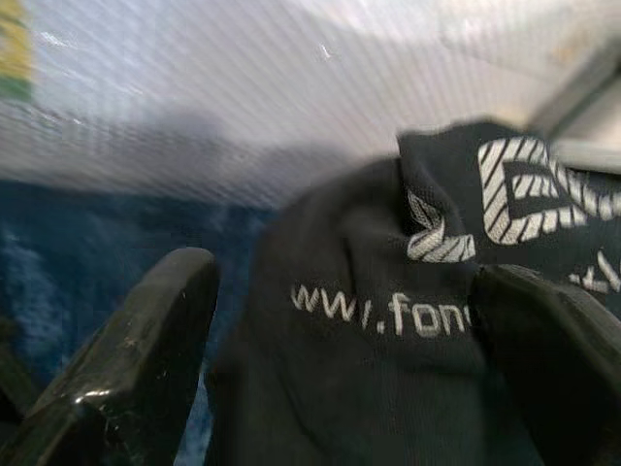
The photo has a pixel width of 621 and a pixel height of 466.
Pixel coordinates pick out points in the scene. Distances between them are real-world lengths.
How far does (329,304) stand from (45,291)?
13.36 inches

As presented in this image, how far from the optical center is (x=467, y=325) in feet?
0.319

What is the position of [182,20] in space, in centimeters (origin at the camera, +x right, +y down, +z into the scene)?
(-6.6, -10.7, 19.8)

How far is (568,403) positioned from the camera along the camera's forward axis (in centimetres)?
6.8

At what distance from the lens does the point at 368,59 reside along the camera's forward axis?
0.251 meters

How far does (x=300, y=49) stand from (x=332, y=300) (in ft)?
0.578

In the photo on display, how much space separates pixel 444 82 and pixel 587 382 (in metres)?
0.273

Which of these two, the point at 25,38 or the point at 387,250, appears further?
the point at 25,38

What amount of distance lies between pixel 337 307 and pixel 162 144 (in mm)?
198

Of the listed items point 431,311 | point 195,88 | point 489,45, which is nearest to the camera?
point 431,311

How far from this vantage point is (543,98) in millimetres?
389

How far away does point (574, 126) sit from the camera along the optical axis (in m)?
0.386

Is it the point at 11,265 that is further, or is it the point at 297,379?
the point at 11,265

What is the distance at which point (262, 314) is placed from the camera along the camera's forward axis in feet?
0.383

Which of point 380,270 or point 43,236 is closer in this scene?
point 380,270

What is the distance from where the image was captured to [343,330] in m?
0.102

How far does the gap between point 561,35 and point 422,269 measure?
0.320 meters

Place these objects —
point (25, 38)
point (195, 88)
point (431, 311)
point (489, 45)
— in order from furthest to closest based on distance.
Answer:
point (489, 45)
point (195, 88)
point (25, 38)
point (431, 311)

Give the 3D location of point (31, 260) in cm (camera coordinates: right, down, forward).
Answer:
(-23.1, 2.4, 31.8)

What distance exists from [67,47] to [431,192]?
0.194 m

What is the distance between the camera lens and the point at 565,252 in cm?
10.9

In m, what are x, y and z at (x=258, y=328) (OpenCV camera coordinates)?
(-0.016, 0.029, 0.116)

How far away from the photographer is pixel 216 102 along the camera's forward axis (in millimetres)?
239
